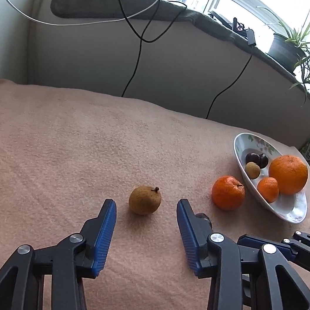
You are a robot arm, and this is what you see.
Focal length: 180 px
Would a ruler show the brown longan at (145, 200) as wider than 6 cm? nope
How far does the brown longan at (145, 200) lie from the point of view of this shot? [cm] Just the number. 15.2
